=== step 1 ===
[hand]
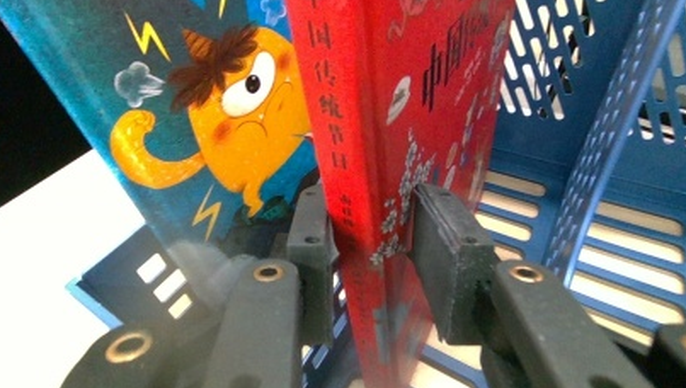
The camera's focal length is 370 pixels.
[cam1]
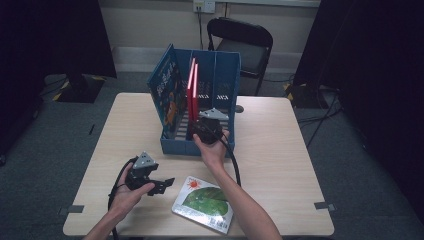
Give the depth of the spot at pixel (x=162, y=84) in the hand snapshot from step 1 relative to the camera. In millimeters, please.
145 mm
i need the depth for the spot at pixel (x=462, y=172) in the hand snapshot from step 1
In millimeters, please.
188 mm
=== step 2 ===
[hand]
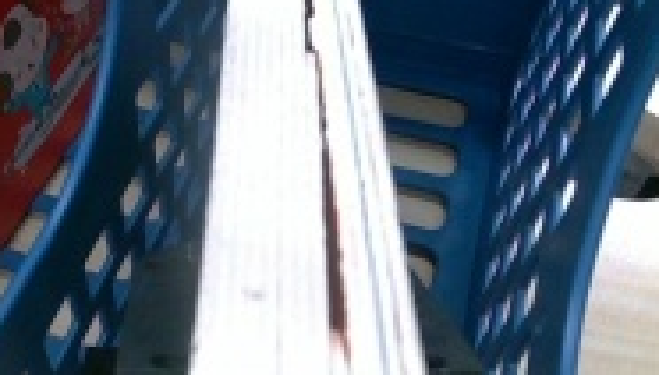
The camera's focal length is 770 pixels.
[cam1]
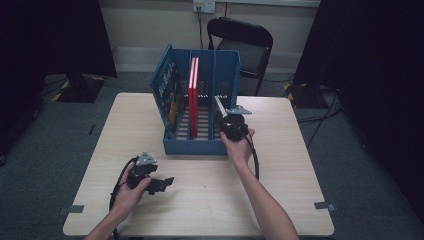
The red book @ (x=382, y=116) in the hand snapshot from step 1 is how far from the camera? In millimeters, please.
71 mm
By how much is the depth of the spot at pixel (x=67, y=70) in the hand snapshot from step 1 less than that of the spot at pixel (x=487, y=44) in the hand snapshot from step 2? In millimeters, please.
175 mm
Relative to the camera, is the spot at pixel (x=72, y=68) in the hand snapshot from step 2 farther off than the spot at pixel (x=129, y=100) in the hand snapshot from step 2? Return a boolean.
true
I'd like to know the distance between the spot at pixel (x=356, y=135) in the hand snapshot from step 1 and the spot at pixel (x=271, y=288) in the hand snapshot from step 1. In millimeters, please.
32 mm
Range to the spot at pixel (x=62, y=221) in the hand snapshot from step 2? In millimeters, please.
125 mm
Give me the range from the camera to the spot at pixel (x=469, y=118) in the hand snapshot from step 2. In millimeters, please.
288 mm
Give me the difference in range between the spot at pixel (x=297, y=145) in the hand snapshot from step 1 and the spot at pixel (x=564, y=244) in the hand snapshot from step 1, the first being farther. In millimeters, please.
46 mm
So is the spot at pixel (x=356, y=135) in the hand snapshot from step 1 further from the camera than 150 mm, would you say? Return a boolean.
false
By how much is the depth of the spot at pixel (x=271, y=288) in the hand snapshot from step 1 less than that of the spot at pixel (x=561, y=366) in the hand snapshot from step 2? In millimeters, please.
37 mm
